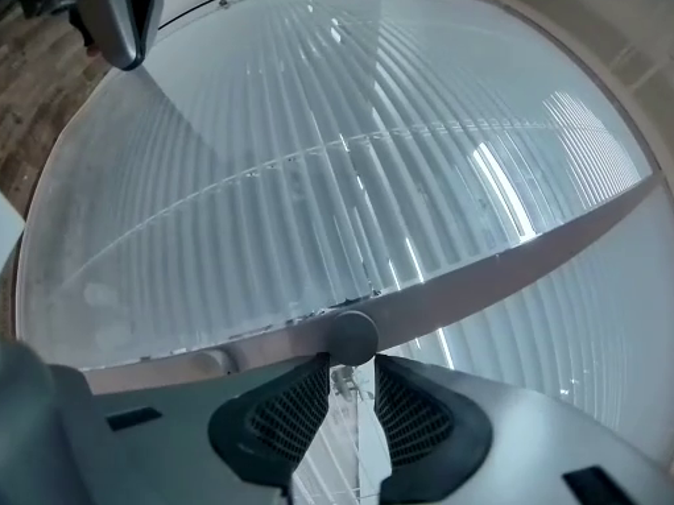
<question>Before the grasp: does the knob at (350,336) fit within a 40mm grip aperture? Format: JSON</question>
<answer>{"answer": true}</answer>
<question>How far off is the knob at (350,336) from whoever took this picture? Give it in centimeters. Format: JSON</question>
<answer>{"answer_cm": 10.4}</answer>
